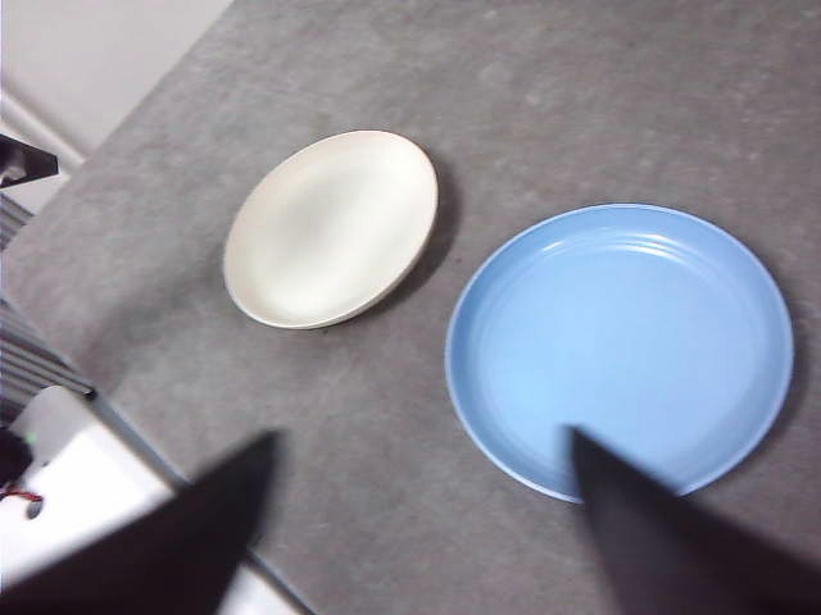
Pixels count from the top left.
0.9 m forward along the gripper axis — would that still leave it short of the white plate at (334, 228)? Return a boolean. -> False
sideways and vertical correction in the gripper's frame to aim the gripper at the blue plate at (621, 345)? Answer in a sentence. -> Move the gripper 0.127 m to the right and 0.084 m down.
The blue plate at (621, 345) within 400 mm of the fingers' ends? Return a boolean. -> True
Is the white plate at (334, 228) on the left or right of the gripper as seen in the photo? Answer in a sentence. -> Aligning the TCP with the white plate at (334, 228) requires a shift to the left.
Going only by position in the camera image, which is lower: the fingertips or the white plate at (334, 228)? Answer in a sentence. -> In the camera image, the fingertips appear lower than the white plate at (334, 228).
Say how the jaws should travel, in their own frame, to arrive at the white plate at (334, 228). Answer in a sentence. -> Go 0.077 m to the left, 0.050 m down and 0.401 m forward.
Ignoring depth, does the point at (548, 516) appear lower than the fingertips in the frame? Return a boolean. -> True.
